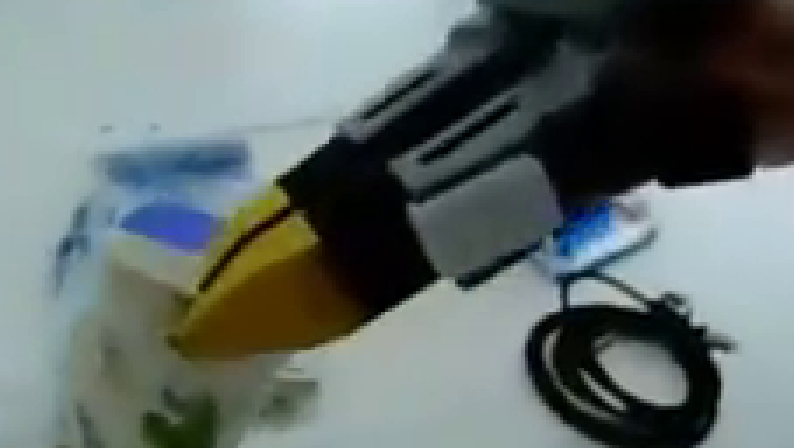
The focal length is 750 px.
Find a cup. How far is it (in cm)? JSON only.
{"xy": [152, 425], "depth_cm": 18.9}
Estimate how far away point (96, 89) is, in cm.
59.1
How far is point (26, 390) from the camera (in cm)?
30.3
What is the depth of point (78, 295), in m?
0.355
